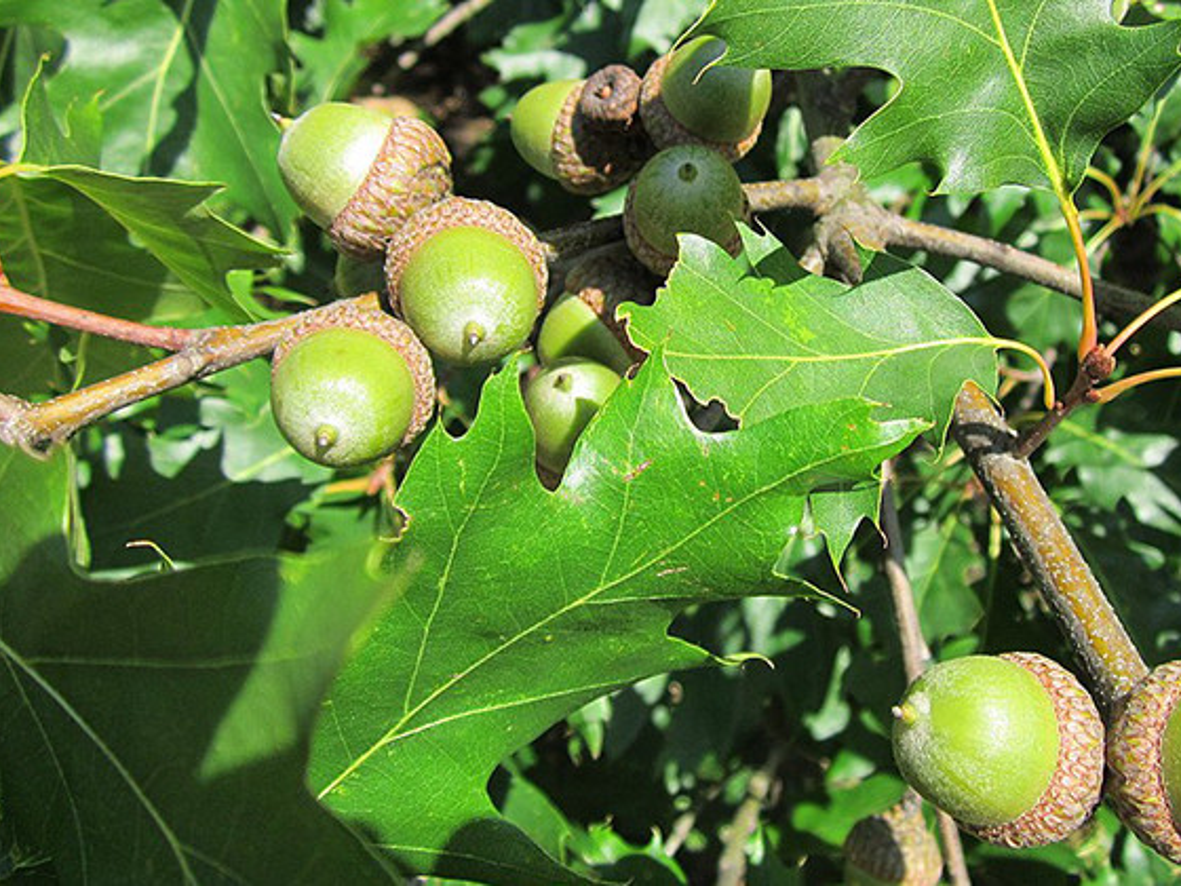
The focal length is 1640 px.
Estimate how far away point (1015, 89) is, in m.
0.21
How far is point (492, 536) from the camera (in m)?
0.18
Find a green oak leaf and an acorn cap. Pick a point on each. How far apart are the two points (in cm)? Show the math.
Green oak leaf: pixel (810, 332), depth ~ 20.0 cm
Acorn cap: pixel (1146, 758), depth ~ 18.1 cm
Gap across the image ~ 6.0 cm
Depth gap = 20.0 - 18.1 = 1.9 cm
Straight-line distance = sqrt(gap across the image**2 + depth gap**2) = sqrt(6.0**2 + 1.9**2) = 6.3 cm
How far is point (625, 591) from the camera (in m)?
0.18
